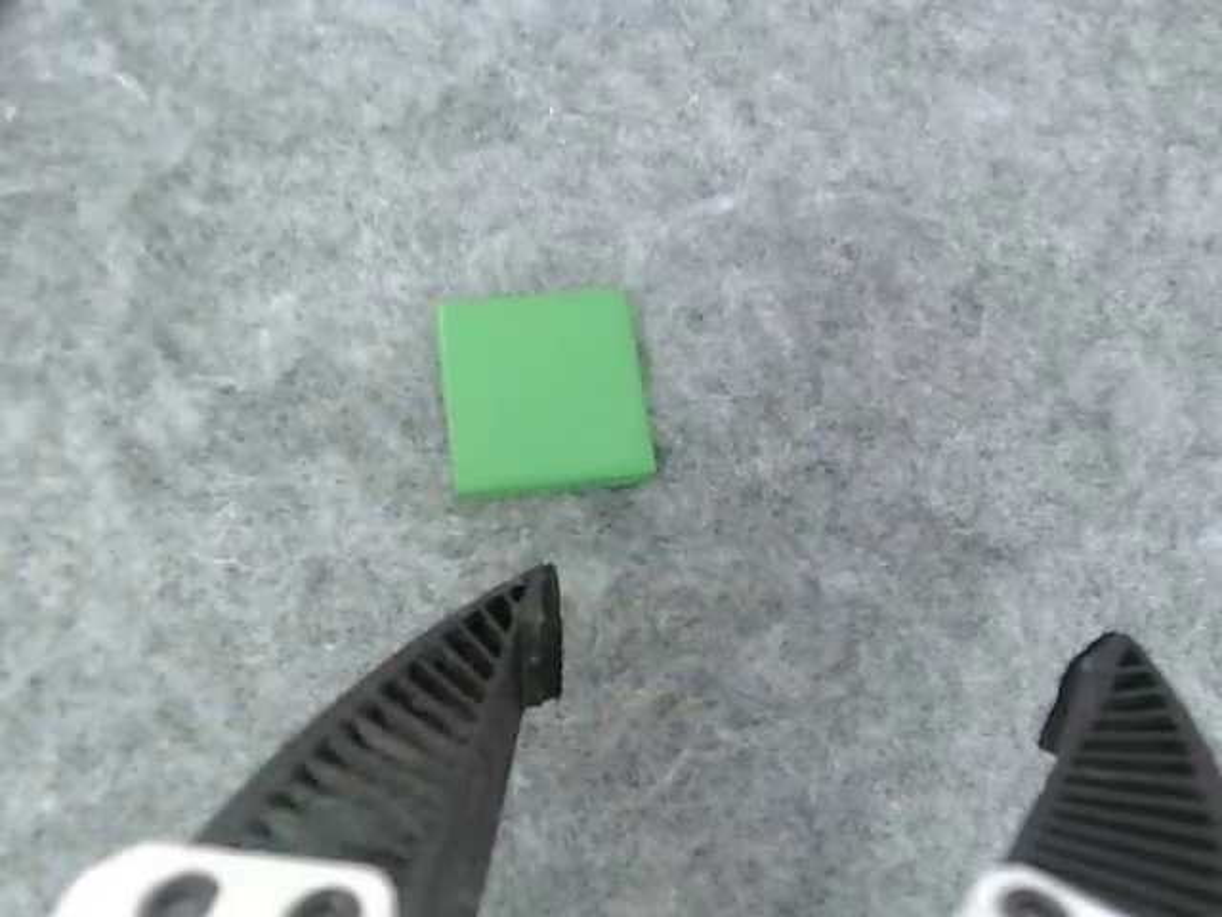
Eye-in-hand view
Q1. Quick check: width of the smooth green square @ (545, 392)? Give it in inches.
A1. 1.4 in wide.

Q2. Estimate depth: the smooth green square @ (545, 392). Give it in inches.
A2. It's 6.1 in away.

